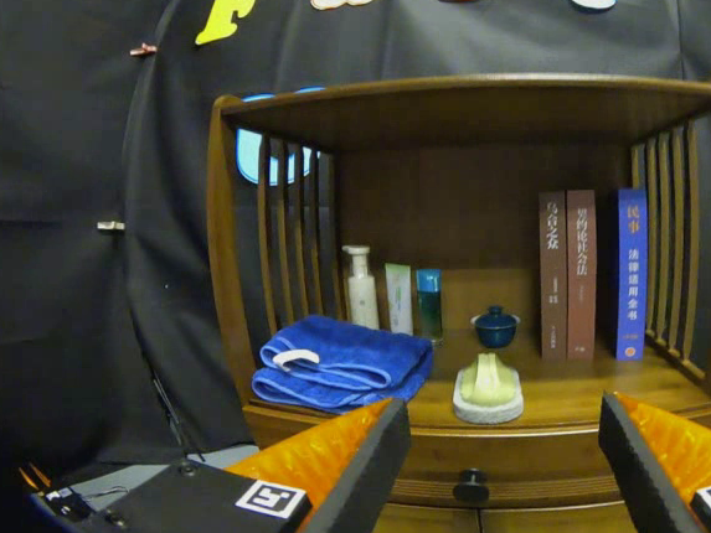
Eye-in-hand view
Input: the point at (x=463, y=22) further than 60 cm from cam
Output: Yes.
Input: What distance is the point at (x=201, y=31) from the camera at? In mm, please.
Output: That's 1200 mm.
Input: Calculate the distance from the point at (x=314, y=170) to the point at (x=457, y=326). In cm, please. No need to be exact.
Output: Estimated: 39 cm.
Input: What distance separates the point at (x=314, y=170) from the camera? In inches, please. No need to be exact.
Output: Roughly 26 in from the viewpoint.
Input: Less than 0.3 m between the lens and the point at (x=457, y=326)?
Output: No.
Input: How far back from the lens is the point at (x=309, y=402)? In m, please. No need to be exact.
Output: Roughly 0.43 m.
